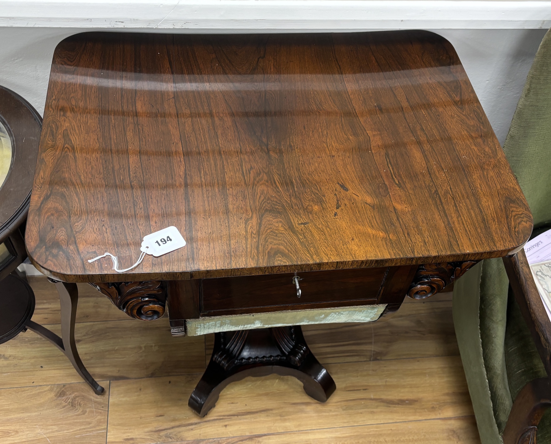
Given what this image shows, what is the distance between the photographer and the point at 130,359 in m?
1.22

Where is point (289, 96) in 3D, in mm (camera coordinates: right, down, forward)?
(22, -205, 803)

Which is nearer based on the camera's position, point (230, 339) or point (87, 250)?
point (87, 250)

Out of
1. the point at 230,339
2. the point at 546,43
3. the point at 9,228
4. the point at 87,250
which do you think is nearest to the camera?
the point at 87,250

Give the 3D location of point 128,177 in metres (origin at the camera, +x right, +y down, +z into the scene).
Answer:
(-0.20, -0.06, 0.68)

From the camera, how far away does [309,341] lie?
128cm

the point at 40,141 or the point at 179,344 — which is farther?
the point at 179,344

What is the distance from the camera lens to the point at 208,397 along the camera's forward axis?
1108 mm

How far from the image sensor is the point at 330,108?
79 centimetres

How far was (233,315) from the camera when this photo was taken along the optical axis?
0.79m

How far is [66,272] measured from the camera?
1.90ft

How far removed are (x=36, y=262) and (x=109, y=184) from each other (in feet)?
0.47

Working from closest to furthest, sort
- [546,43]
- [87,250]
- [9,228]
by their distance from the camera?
1. [87,250]
2. [9,228]
3. [546,43]

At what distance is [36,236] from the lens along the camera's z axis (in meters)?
0.61

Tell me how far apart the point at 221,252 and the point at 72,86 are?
0.38 meters

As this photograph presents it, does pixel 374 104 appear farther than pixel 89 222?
Yes

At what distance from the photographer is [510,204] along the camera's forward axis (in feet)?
2.29

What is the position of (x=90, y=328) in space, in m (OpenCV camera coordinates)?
(-0.47, 0.27, 1.26)

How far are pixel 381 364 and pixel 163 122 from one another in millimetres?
853

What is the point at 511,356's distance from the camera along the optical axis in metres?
1.00

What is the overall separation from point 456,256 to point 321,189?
0.65ft

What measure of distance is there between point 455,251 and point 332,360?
70cm

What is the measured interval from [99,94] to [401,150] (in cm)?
47
